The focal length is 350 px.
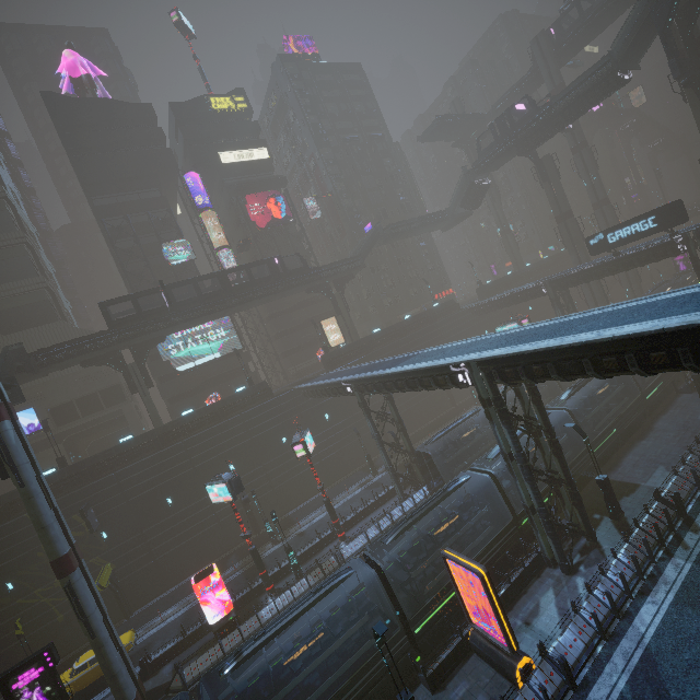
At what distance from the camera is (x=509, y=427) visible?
55.9 ft

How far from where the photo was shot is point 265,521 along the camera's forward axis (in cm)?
3222

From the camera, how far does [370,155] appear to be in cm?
6462

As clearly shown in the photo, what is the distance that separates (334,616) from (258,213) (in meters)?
49.0

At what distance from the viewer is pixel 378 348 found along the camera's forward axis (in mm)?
46531

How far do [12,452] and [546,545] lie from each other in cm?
2844

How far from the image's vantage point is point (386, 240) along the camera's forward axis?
5294cm

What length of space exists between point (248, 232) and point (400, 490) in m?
42.3

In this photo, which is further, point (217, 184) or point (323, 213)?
point (323, 213)

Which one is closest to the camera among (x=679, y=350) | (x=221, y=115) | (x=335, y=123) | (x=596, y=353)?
(x=679, y=350)

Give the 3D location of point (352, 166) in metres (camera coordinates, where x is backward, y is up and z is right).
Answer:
(-61.66, 32.27, 0.48)

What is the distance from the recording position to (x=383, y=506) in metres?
31.0

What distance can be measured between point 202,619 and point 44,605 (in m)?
14.9

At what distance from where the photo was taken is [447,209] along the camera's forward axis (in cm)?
5559

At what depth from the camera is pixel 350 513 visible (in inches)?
1268

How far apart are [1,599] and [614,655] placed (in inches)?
1611

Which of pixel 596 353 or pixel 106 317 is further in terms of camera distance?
pixel 106 317

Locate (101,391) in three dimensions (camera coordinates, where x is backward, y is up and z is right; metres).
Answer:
(-44.81, -5.25, -31.86)

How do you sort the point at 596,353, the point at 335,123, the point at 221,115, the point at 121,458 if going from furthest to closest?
the point at 335,123 > the point at 221,115 > the point at 121,458 > the point at 596,353

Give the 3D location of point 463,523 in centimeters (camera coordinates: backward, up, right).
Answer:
(-1908, -945, 617)

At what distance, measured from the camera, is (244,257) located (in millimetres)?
56281

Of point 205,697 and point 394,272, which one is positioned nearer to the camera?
point 205,697

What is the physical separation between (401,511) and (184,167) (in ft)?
190
